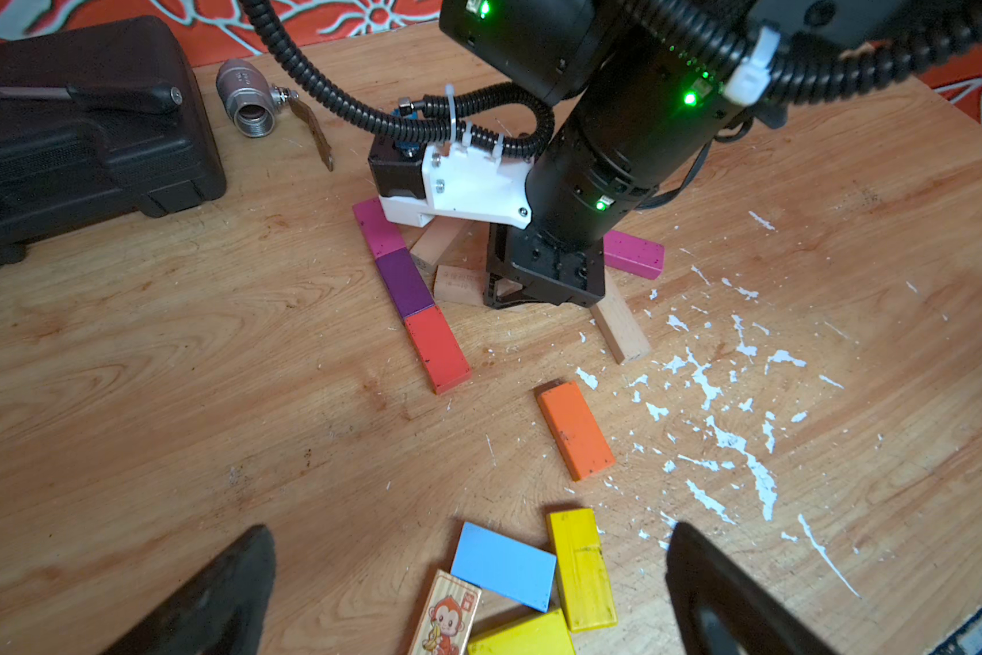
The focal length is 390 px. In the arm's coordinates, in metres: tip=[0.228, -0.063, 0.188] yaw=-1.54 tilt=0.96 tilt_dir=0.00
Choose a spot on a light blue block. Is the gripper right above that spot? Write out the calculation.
Light blue block: pixel (500, 564)
Going straight down, the gripper lands at: (458, 545)
Error right in the picture ≈ 0.026 m
Error up in the picture ≈ -0.010 m
Picture right, in the arm's axes = (cos(yaw), sin(yaw)) = (cos(-1.54), sin(-1.54)) = (0.031, -1.000)
Picture up, in the arm's axes = (-sin(yaw), cos(yaw)) = (1.000, 0.031)
Move = error right · picture right + error up · picture up = 0.026 · (0.031, -1.000) + (-0.010) · (1.000, 0.031) = (-0.009, -0.026) m
Goal = tip + move = (0.228, -0.063) + (-0.009, -0.026) = (0.219, -0.089) m
Distance to move = √((-0.009)² + (-0.026)²) = 0.028 m
Lined up (within 0.02 m)? 0.028 ≥ 0.02, so no
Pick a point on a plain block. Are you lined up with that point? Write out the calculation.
Plain block: pixel (396, 267)
Going straight down, the gripper lands at: (458, 545)
Error right in the picture ≈ -0.054 m
Error up in the picture ≈ 0.190 m
Picture right, in the arm's axes = (cos(yaw), sin(yaw)) = (cos(-1.54), sin(-1.54)) = (0.031, -1.000)
Picture up, in the arm's axes = (-sin(yaw), cos(yaw)) = (1.000, 0.031)
Move = error right · picture right + error up · picture up = -0.054 · (0.031, -1.000) + 0.190 · (1.000, 0.031) = (0.188, 0.060) m
Goal = tip + move = (0.228, -0.063) + (0.188, 0.060) = (0.416, -0.003) m
Distance to move = √(0.188² + 0.060²) = 0.197 m
Lined up (within 0.02 m)? 0.197 ≥ 0.02, so no
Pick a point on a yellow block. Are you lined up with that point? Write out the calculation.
Yellow block: pixel (573, 528)
Going straight down, the gripper lands at: (458, 545)
Error right in the picture ≈ 0.073 m
Error up in the picture ≈ 0.009 m
Picture right, in the arm's axes = (cos(yaw), sin(yaw)) = (cos(-1.54), sin(-1.54)) = (0.031, -1.000)
Picture up, in the arm's axes = (-sin(yaw), cos(yaw)) = (1.000, 0.031)
Move = error right · picture right + error up · picture up = 0.073 · (0.031, -1.000) + 0.009 · (1.000, 0.031) = (0.011, -0.073) m
Goal = tip + move = (0.228, -0.063) + (0.011, -0.073) = (0.239, -0.136) m
Distance to move = √(0.011² + (-0.073)²) = 0.074 m
Lined up (within 0.02 m)? 0.074 ≥ 0.02, so no
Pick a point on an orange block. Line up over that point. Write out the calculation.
Orange block: pixel (584, 449)
Going straight down, the gripper lands at: (458, 545)
Error right in the picture ≈ 0.086 m
Error up in the picture ≈ 0.054 m
Picture right, in the arm's axes = (cos(yaw), sin(yaw)) = (cos(-1.54), sin(-1.54)) = (0.031, -1.000)
Picture up, in the arm's axes = (-sin(yaw), cos(yaw)) = (1.000, 0.031)
Move = error right · picture right + error up · picture up = 0.086 · (0.031, -1.000) + 0.054 · (1.000, 0.031) = (0.057, -0.084) m
Goal = tip + move = (0.228, -0.063) + (0.057, -0.084) = (0.285, -0.147) m
Distance to move = √(0.057² + (-0.084)²) = 0.102 m
Lined up before moving (within 0.02 m)? 0.102 ≥ 0.02, so no
